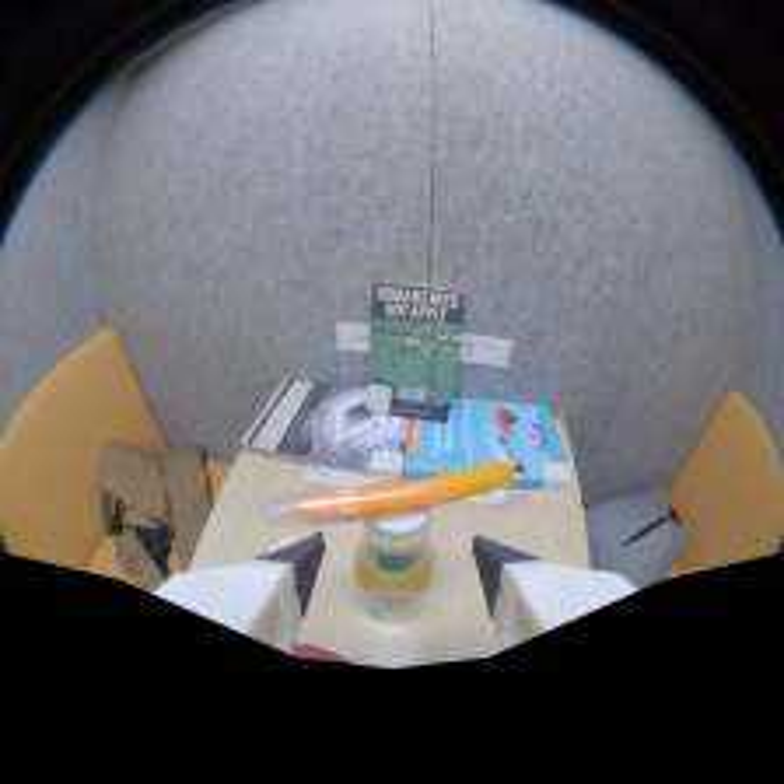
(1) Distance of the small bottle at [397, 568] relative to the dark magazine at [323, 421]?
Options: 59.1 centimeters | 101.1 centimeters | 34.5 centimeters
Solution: 34.5 centimeters
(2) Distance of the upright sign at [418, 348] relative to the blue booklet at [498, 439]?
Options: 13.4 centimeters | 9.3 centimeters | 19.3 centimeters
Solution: 19.3 centimeters
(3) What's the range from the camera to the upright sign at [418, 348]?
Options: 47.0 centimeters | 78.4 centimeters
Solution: 47.0 centimeters
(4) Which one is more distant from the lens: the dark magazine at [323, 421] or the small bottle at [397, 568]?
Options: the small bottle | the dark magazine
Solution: the dark magazine
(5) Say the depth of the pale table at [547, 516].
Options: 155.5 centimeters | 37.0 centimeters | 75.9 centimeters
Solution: 37.0 centimeters
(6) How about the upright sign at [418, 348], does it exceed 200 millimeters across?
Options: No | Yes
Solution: No
